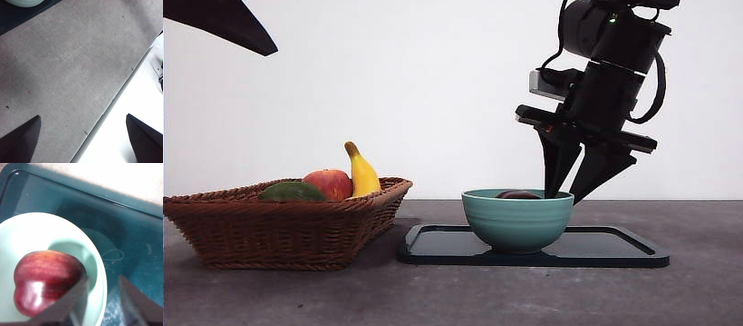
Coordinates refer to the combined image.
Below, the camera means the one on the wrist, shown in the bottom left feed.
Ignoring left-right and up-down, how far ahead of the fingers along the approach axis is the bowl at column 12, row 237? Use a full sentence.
The axial distance from the jaws to the bowl at column 12, row 237 is 1.1 inches.
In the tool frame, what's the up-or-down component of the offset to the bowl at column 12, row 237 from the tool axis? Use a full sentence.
In the tool frame, the up-or-down offset from the tool line to the bowl at column 12, row 237 is 1.1 inches up.
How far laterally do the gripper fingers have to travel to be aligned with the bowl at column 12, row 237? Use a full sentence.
The sideways correction needed to align the end effector with the bowl at column 12, row 237 is 3.3 inches to the left.
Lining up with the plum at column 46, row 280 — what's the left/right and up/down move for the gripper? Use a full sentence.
In the plane perpendicular to the gripper's axis, the tool must move to align with the plum at column 46, row 280 by 1.7 inches to the left and 0.2 inches up.
